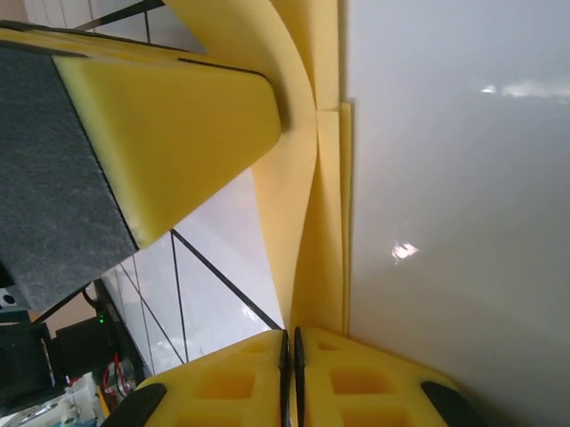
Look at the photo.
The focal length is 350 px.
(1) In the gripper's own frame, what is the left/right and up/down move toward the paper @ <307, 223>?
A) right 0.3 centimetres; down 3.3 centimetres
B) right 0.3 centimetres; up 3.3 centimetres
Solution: B) right 0.3 centimetres; up 3.3 centimetres
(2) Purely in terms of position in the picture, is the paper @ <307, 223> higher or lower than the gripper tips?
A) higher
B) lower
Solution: A) higher
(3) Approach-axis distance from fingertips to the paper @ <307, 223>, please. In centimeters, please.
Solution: 0.8 centimetres
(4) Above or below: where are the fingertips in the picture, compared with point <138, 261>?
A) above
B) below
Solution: B) below
